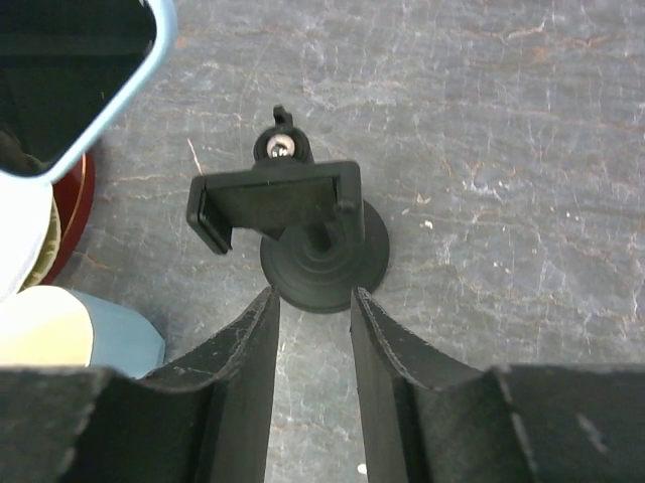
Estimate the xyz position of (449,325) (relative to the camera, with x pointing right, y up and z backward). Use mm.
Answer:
(104, -67, -318)

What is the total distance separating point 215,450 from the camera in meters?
0.06

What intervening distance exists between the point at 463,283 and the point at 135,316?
0.864 ft

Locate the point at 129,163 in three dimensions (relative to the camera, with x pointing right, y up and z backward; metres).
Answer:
(-0.198, 0.082, -0.406)

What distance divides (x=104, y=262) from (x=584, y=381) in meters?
0.41

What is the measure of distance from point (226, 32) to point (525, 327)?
0.43 m

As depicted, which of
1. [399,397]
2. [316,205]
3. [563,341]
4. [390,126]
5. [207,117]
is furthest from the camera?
[207,117]

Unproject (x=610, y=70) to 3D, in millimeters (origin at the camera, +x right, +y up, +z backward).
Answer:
(274, 163, -369)

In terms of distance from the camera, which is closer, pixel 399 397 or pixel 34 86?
pixel 399 397

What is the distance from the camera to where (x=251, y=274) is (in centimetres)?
35.2

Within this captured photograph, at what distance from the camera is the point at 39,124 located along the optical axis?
0.339 feet

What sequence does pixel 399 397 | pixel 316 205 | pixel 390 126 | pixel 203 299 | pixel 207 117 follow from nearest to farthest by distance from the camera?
pixel 399 397 < pixel 316 205 < pixel 203 299 < pixel 390 126 < pixel 207 117

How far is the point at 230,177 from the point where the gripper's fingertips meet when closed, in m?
0.06

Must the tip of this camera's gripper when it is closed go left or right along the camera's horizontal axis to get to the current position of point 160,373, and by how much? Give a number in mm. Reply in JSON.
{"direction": "left", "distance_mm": 28}

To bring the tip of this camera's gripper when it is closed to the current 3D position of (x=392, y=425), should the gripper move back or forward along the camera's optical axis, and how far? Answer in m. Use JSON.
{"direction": "back", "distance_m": 0.082}

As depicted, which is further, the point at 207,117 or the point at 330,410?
the point at 207,117

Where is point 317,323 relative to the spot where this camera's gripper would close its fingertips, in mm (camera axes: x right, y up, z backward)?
(0, -47, -183)

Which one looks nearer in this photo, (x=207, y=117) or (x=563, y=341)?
(x=563, y=341)

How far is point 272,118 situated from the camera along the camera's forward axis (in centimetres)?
40.1

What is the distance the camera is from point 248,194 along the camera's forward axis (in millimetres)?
167

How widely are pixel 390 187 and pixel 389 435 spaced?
1.010 ft

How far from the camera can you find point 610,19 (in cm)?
38.6

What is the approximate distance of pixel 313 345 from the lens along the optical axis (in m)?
0.33

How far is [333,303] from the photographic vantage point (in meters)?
0.32

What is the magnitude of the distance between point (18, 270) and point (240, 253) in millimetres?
176

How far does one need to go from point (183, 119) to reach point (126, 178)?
86 millimetres

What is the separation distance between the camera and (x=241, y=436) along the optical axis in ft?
0.24
